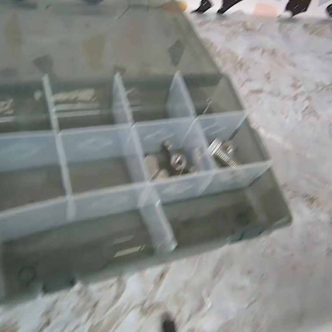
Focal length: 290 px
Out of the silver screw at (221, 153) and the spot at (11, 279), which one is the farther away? The silver screw at (221, 153)
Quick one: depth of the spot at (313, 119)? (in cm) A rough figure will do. 47 cm
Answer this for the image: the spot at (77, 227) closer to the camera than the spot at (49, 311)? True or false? False
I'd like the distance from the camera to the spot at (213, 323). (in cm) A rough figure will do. 28 cm
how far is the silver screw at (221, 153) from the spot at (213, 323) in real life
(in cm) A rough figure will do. 18 cm
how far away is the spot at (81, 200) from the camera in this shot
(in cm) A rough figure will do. 25 cm
